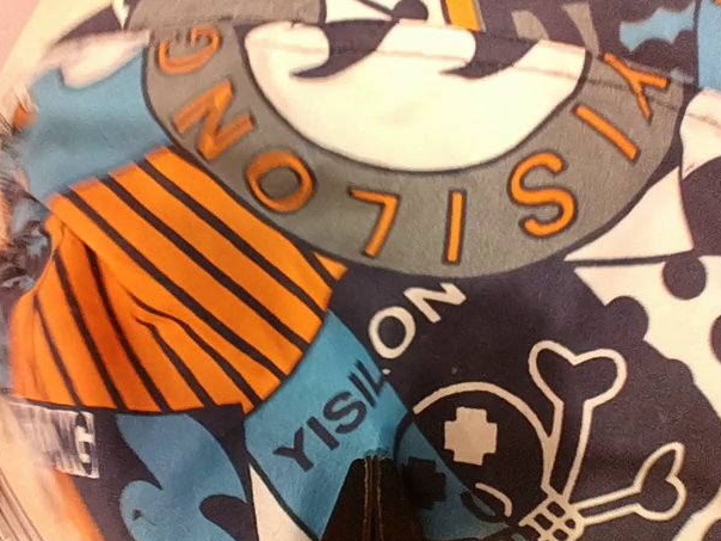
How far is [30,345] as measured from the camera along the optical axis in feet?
0.345

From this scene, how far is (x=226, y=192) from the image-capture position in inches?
4.57

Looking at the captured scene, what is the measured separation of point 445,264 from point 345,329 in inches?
1.25

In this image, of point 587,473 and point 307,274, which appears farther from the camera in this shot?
point 307,274

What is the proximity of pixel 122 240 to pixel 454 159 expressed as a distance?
103mm

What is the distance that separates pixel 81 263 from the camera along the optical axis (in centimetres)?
11.4

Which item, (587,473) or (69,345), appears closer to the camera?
(587,473)

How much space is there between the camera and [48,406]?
0.333 ft

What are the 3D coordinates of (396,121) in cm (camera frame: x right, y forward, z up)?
(1.0, 10.6, 4.1)

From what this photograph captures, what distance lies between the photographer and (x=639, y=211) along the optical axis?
8.8cm

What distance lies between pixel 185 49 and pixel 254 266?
0.075 m

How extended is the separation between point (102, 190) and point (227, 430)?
8.7cm

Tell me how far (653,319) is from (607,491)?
0.143 ft

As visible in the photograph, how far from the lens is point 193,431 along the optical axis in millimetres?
108

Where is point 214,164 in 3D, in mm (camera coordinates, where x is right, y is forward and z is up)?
(-44, 114, 32)

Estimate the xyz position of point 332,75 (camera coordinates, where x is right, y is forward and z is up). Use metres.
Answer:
(-0.008, 0.109, 0.056)

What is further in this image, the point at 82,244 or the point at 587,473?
the point at 82,244

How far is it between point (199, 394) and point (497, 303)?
0.089 metres

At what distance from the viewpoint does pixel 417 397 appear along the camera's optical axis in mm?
98

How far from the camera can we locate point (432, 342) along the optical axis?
0.329ft

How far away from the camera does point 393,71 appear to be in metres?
0.106
